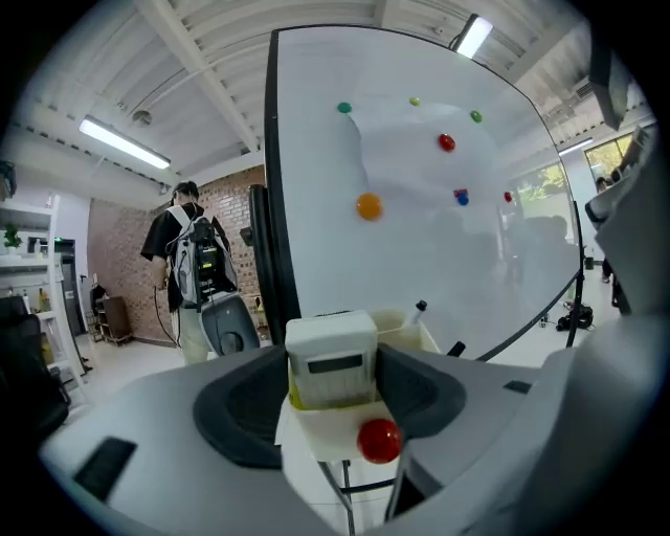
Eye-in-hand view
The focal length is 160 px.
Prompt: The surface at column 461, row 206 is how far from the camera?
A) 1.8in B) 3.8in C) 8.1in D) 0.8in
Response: C

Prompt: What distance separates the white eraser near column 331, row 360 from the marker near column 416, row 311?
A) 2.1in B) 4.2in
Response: B

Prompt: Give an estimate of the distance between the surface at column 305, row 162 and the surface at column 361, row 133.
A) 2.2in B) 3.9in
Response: B

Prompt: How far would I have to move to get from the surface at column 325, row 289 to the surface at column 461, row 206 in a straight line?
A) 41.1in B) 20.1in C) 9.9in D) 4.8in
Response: C

